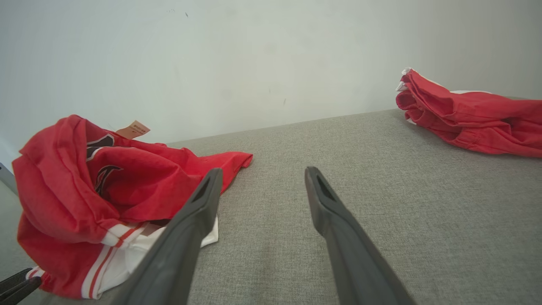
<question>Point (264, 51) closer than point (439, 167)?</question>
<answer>Nope.</answer>
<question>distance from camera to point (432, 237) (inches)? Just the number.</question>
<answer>6.0</answer>
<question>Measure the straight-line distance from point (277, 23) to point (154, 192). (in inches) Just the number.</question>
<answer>16.0</answer>
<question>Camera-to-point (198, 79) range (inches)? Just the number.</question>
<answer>20.3</answer>
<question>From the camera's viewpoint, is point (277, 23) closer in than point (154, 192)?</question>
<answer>Nope.</answer>
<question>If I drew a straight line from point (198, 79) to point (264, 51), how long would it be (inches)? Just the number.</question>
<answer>7.0</answer>
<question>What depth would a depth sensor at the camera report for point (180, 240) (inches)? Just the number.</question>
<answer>2.7</answer>
